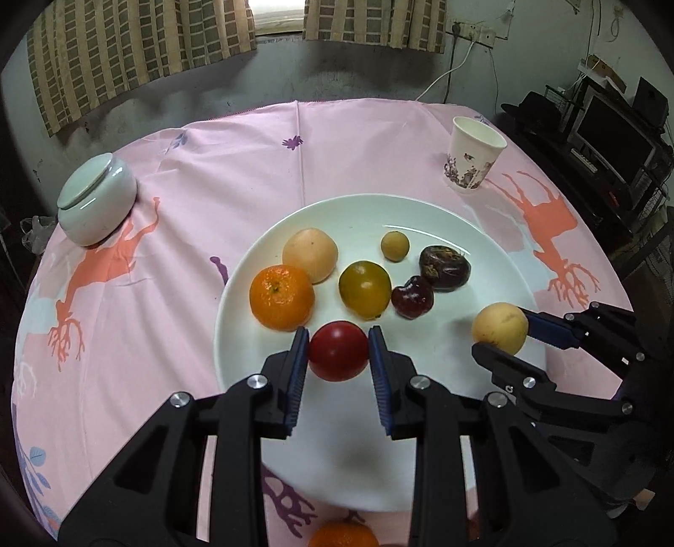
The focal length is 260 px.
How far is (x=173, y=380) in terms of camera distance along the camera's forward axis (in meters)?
0.166

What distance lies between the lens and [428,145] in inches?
13.56

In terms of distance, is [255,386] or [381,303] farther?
[381,303]

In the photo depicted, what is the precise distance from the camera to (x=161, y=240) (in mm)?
240

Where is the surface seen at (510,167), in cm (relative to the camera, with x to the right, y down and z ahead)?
(28.1, -17.0, 32.6)

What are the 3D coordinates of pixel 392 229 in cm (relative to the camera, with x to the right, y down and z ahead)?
(5.2, -4.1, 23.9)

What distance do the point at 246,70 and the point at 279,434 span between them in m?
0.972

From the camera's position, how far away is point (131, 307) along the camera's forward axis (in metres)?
0.197

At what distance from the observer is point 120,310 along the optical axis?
19.4 cm

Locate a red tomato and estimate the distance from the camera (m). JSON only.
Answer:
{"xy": [338, 350], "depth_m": 0.118}

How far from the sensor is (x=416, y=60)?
68.3 centimetres

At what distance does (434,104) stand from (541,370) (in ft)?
1.749

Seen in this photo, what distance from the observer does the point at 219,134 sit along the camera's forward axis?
35.5 centimetres

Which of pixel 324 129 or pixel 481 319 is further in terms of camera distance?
pixel 324 129

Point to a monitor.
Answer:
(612, 139)

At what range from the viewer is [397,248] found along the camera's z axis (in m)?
0.215

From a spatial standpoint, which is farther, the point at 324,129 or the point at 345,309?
the point at 324,129

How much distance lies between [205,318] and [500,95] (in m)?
1.346
